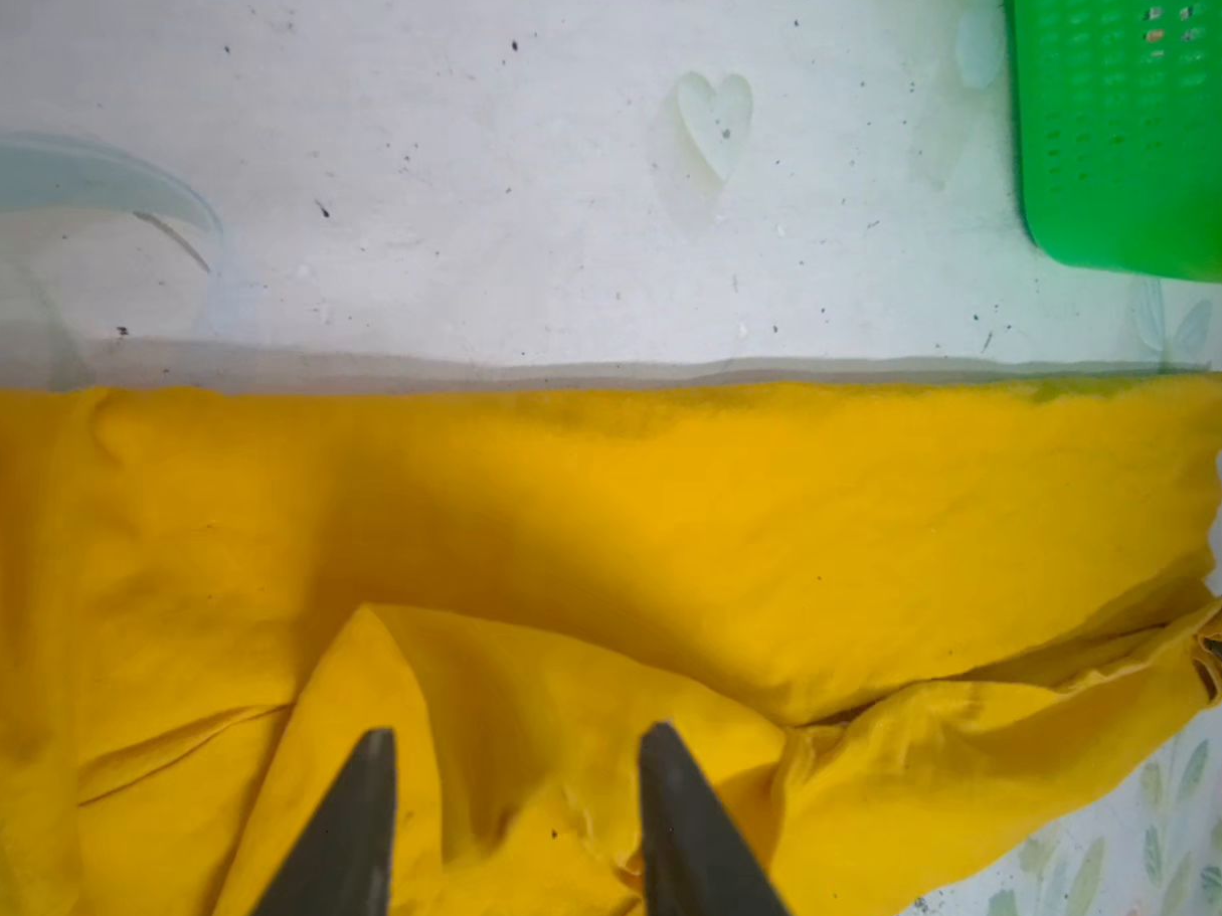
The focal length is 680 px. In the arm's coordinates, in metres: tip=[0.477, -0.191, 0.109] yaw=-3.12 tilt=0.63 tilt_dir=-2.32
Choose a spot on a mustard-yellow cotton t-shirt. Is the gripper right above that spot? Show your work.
Mustard-yellow cotton t-shirt: pixel (521, 514)
Going straight down, the gripper lands at: (359, 595)
Gap right in the image ≈ 0.045 m
Gap up in the image ≈ 0.015 m
Image right, in the arm's axes = (cos(yaw), sin(yaw)) = (cos(-3.12), sin(-3.12)) = (-1.000, -0.022)
Image up, in the arm's axes = (-sin(yaw), cos(yaw)) = (0.022, -1.000)
Move = gap right * image right + gap up * image up = 0.045 * (-1.000, -0.022) + 0.015 * (0.022, -1.000) = (-0.045, -0.016) m
Goal = tip + move = (0.477, -0.191) + (-0.045, -0.016) = (0.432, -0.207) m
Distance to move = sqrt((-0.045)^2 + (-0.016)^2) = 0.048 m
Lined up (within 0.02 m)? 0.048 >= 0.02, so no
